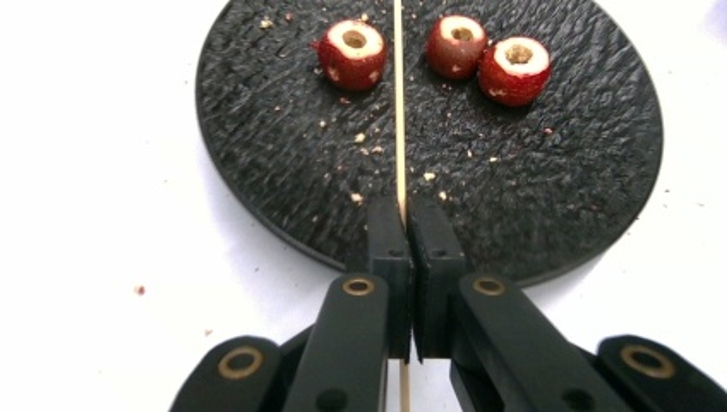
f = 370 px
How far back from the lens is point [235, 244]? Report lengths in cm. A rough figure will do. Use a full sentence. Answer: Measured from the camera, point [235, 244] is 15 cm away.
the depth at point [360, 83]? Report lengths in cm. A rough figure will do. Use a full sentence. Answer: Measured from the camera, point [360, 83] is 17 cm away.
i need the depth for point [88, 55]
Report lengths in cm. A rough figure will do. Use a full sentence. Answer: In this image, the depth of point [88, 55] is roughly 19 cm.
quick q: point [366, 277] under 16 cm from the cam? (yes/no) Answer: Yes
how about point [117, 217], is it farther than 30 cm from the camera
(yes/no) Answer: No
